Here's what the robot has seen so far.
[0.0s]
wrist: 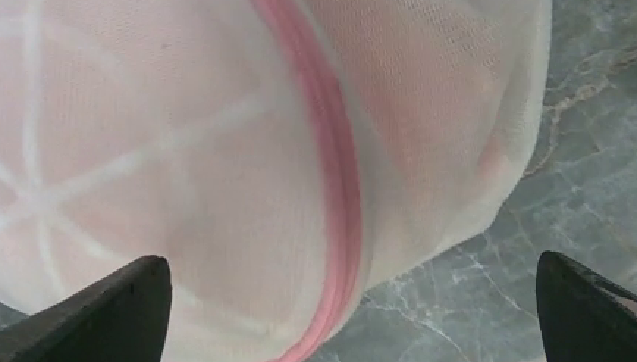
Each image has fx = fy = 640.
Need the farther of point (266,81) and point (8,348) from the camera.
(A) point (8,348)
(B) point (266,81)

(B)

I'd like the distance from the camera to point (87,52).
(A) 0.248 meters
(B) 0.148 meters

(B)

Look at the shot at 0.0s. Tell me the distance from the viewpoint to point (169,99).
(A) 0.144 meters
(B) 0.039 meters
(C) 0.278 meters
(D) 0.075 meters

(A)

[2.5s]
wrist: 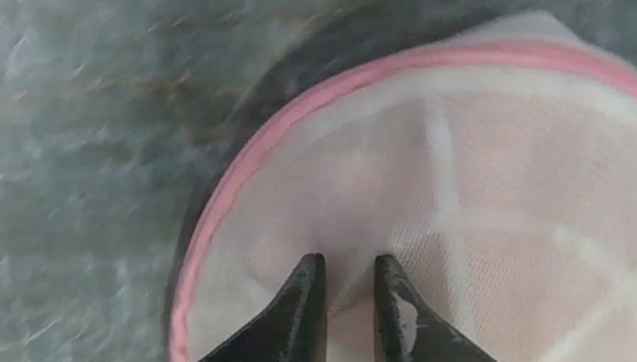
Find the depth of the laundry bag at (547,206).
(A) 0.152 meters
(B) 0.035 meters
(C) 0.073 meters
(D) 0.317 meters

(A)

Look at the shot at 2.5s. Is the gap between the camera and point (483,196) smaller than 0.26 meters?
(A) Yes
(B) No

(A)

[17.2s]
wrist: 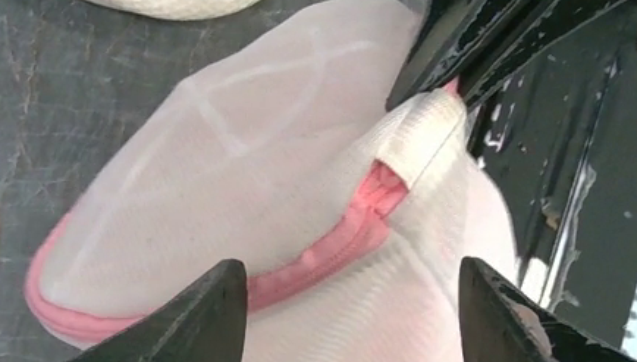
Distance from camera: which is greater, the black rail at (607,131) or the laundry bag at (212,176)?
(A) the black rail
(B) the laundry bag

(A)

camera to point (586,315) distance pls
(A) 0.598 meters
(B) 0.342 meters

(B)

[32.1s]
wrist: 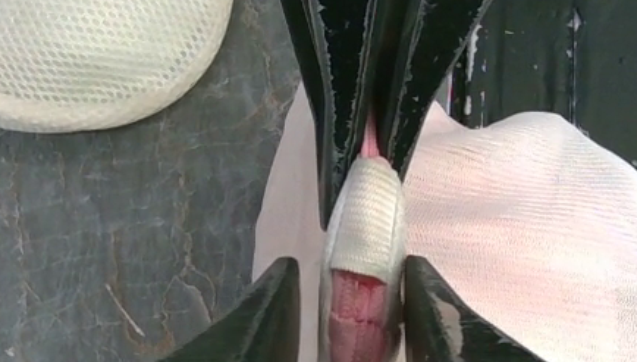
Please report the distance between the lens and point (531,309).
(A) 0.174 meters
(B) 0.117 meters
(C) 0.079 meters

(A)

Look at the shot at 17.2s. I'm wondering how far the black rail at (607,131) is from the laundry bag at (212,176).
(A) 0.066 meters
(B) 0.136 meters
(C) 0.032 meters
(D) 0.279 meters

(D)

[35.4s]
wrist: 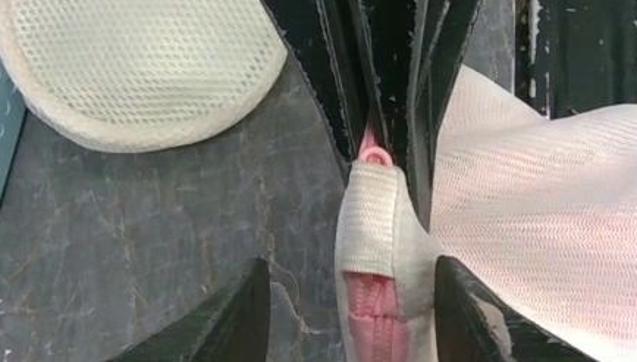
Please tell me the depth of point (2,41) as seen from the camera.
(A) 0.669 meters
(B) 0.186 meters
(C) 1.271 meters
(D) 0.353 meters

(D)

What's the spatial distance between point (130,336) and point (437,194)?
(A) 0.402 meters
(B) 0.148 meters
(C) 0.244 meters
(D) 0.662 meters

(C)

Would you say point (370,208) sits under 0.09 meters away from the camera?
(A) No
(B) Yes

(A)

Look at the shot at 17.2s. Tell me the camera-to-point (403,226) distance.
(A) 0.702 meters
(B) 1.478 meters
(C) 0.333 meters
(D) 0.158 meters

(D)

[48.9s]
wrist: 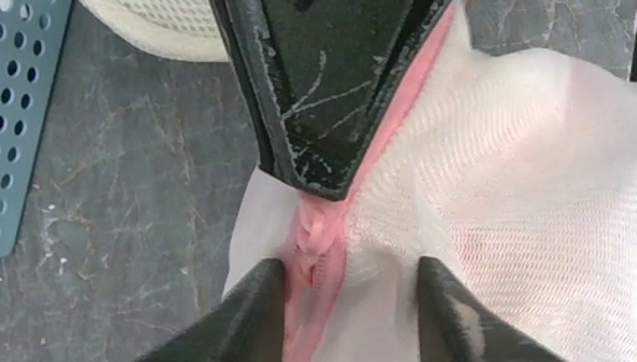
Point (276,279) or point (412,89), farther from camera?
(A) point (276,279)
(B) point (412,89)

(B)

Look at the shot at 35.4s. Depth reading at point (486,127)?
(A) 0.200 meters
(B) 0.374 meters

(A)

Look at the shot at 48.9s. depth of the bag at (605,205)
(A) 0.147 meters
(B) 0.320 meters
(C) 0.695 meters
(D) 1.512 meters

(A)

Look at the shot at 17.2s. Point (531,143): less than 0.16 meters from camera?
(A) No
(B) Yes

(A)

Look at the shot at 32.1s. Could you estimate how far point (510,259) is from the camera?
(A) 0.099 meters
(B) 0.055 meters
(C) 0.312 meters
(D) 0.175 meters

(D)

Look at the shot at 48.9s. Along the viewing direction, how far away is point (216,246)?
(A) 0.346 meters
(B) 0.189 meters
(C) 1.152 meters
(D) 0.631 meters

(A)

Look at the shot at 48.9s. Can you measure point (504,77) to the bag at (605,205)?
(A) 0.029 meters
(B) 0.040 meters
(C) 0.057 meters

(B)

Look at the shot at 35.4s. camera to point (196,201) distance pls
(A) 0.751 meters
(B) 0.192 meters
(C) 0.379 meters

(C)

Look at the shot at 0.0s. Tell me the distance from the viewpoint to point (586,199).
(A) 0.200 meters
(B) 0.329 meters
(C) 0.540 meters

(A)

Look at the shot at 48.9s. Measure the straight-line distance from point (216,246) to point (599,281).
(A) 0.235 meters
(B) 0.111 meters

(A)

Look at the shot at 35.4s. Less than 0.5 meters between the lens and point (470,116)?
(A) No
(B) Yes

(B)

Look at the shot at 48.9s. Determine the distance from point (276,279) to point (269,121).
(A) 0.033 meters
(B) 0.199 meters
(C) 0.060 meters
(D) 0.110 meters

(A)

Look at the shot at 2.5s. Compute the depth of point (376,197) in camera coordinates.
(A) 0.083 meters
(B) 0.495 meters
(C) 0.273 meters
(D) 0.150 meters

(D)

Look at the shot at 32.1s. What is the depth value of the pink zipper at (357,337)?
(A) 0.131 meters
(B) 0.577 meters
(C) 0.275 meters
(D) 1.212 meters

(A)

